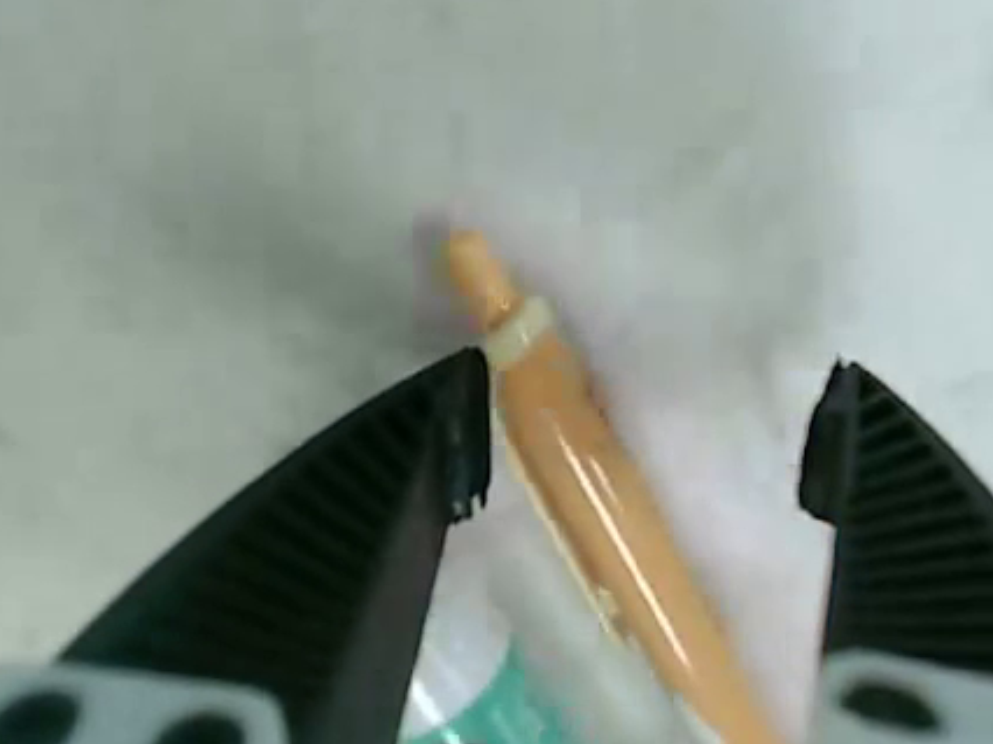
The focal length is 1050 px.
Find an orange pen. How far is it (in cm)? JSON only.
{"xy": [586, 476], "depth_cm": 15.1}
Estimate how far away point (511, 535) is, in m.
0.155
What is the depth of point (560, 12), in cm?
13.7
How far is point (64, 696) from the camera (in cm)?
7.5
